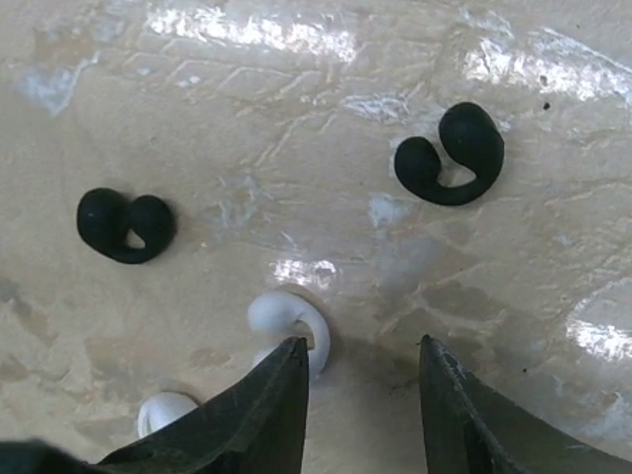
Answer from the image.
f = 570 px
the spot at pixel (384, 141) depth (from camera): 15.1 centimeters
est. distance the spot at pixel (262, 454) to the spot at pixel (552, 471): 4.1 centimeters
the spot at pixel (552, 471)-to-spot at pixel (262, 454) depth gap: 2.1 centimeters
nearer to lens (the spot at pixel (300, 39) / the spot at pixel (35, 270)): The spot at pixel (300, 39)
the spot at pixel (35, 270) / the spot at pixel (487, 107) distance: 15.2 centimeters
the spot at pixel (384, 141) ↔ the spot at pixel (568, 111) distance: 4.7 centimeters
the spot at pixel (568, 111) z-depth: 13.6 centimeters
